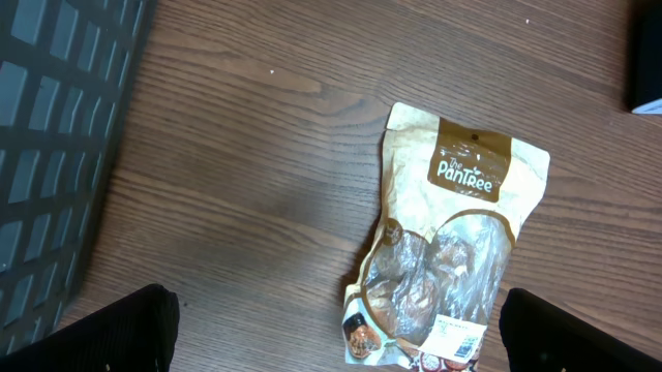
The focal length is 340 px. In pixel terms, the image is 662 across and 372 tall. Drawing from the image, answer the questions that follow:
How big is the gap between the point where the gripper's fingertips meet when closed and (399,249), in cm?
19.2

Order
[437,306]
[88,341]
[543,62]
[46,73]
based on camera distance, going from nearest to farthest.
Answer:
[88,341] < [46,73] < [437,306] < [543,62]

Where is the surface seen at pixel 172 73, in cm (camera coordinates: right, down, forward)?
(-13.4, -9.5, 28.0)

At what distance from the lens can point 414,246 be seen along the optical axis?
0.278 meters

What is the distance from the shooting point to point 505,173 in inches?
11.54

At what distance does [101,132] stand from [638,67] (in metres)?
0.461

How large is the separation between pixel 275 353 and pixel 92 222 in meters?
0.188

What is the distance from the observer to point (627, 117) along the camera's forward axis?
0.324 m

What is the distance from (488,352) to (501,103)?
23.9 centimetres

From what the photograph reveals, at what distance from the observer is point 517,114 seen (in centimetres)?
31.3

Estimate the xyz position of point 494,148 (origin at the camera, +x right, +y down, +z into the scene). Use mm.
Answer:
(143, -33, 294)

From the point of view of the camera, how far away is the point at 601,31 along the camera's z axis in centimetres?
31.7

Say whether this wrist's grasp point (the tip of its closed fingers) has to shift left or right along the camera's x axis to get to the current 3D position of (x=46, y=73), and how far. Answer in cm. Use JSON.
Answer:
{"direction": "left", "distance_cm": 13.7}

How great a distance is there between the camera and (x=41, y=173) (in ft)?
0.574

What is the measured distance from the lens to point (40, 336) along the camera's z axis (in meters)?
0.216

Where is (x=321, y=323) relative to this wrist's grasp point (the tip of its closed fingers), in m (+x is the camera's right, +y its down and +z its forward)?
(-0.009, 0.092, 0.210)

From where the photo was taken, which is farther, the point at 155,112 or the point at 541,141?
the point at 541,141

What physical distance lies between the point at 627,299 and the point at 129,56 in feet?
1.639

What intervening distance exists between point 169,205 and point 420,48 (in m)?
0.260

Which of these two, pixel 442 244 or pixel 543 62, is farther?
pixel 543 62

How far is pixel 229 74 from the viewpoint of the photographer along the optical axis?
0.936 ft

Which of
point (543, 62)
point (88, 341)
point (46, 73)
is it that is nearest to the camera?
point (88, 341)

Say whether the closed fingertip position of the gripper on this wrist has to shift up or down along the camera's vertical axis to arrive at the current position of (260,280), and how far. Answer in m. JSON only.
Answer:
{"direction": "down", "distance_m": 0.050}

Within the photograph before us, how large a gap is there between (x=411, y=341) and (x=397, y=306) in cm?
3.3

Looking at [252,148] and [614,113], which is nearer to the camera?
[252,148]

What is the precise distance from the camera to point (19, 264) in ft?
0.575

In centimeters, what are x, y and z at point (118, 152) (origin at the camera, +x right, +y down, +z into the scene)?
(-17.8, -2.8, 27.8)
